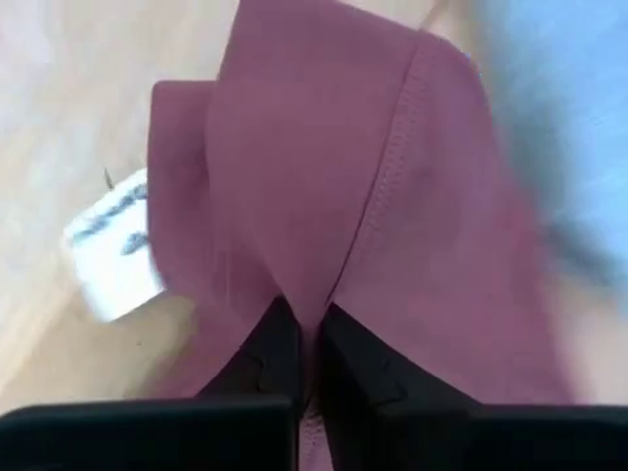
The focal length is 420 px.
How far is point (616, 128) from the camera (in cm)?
14.4
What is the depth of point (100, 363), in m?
0.145
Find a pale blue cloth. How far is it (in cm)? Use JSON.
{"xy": [582, 77], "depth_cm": 14.4}
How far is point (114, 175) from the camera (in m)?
0.140
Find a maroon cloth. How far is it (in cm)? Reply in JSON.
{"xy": [301, 215], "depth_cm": 11.2}
